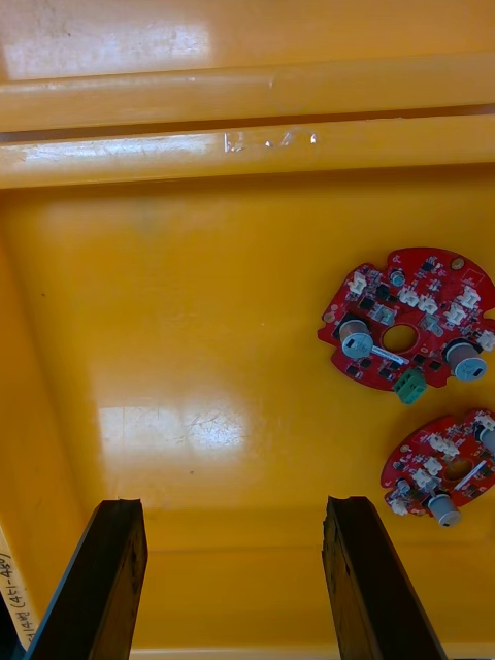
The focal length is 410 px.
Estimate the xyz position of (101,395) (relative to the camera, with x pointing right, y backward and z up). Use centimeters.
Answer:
(-8.5, -25.3, -4.7)

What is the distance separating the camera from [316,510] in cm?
28.9

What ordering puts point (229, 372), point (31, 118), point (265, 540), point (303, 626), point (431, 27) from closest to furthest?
point (31, 118) → point (431, 27) → point (229, 372) → point (303, 626) → point (265, 540)

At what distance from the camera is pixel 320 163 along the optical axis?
13.9cm

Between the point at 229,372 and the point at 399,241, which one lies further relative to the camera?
the point at 229,372

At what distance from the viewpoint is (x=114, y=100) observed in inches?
5.20

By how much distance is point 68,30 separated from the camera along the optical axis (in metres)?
0.18

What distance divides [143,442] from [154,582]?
0.11m

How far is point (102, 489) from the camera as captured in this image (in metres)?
0.28

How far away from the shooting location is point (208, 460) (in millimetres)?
273

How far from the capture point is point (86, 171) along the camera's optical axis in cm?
14.2

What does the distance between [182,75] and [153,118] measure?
16 millimetres

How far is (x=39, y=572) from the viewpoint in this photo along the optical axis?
238 millimetres

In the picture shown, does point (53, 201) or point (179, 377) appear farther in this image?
point (179, 377)

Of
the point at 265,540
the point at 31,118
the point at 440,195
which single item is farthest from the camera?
the point at 265,540

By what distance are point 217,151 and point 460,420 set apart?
8.46 inches

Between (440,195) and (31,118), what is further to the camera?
(440,195)

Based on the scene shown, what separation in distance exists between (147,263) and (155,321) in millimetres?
34

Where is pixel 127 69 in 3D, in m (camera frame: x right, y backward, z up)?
(-0.050, -0.183, 0.114)

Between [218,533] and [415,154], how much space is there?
11.04 inches

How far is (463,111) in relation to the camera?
0.13 metres

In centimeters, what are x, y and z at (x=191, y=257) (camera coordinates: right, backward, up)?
(-2.5, -21.7, 3.3)

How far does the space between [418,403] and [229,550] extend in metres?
0.18
